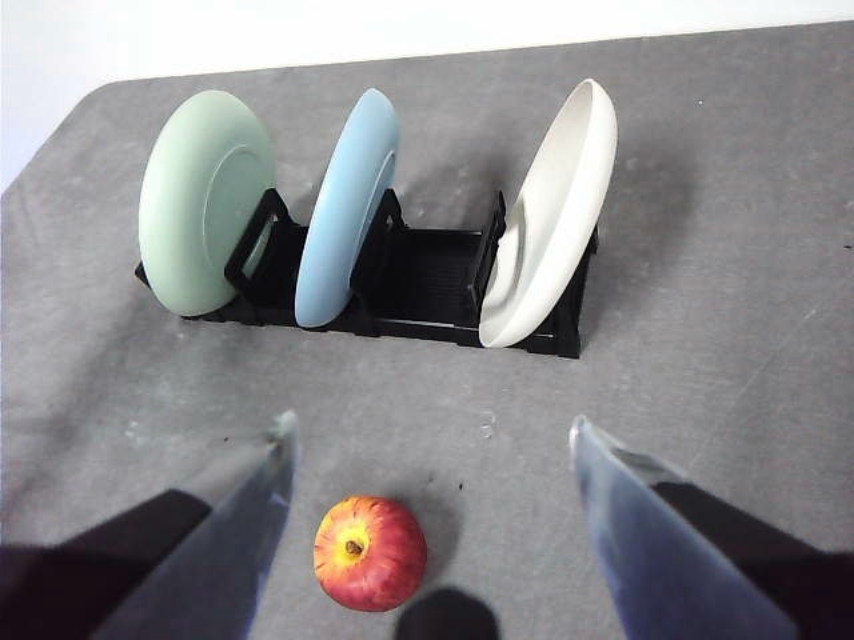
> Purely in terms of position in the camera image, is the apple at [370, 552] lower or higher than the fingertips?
In the camera image, the apple at [370, 552] appears lower than the fingertips.
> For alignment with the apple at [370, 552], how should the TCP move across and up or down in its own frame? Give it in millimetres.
It's 41 mm left and 197 mm down in the gripper's frame.
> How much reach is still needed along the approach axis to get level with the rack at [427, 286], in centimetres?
I'd say 40.5 cm.
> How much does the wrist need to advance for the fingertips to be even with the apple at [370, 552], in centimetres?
Around 17.9 cm forward.
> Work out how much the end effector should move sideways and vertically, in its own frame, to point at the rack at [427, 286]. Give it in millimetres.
Aligning the claw with the rack at [427, 286] in the end effector's frame takes 8 mm left and 98 mm down.
